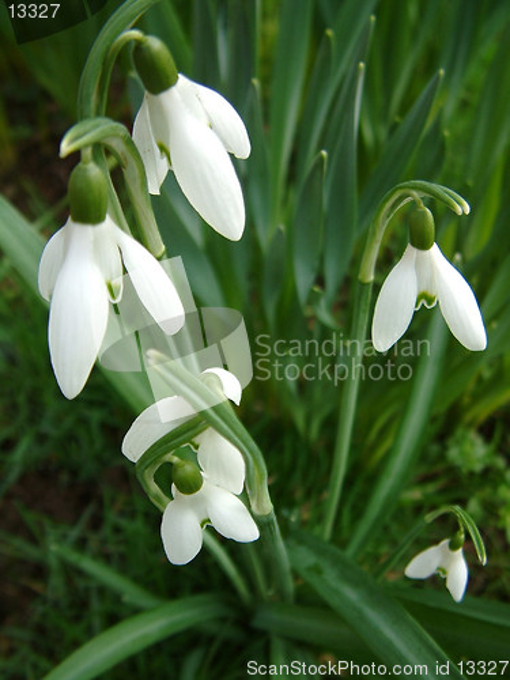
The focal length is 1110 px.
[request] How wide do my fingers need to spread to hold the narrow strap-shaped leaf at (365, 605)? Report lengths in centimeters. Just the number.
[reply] 1.0
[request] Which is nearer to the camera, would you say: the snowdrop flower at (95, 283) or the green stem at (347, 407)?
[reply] snowdrop flower
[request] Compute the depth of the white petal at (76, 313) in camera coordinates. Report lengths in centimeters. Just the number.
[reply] 14.9
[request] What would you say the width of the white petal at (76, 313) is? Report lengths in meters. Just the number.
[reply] 0.008
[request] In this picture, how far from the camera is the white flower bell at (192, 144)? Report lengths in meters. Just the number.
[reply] 0.155
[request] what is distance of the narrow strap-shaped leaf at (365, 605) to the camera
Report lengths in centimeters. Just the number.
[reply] 20.8
